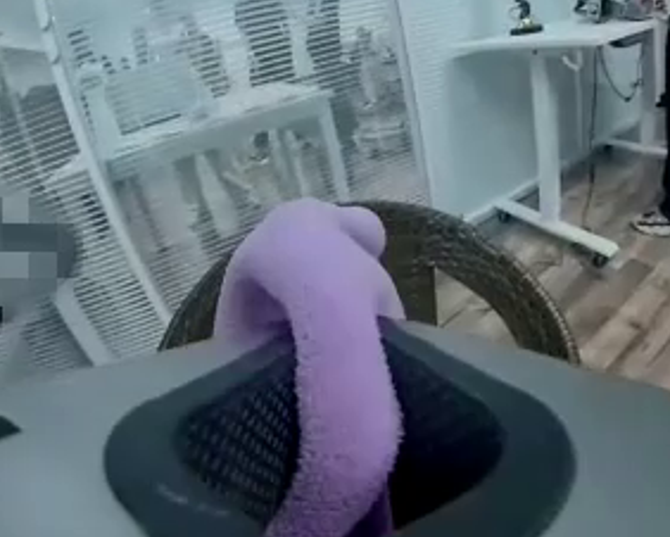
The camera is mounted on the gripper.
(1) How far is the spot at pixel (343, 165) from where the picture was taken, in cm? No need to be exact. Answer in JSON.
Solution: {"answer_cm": 129}
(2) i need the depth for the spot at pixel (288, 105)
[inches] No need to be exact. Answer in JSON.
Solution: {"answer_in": 44}
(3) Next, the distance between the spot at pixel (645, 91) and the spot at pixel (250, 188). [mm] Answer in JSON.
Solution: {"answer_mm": 2112}
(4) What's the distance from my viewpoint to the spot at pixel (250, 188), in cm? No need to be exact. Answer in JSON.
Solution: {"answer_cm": 121}
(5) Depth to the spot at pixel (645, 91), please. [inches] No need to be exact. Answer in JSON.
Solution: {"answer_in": 56}
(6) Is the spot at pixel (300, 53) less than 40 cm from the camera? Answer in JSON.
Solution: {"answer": false}
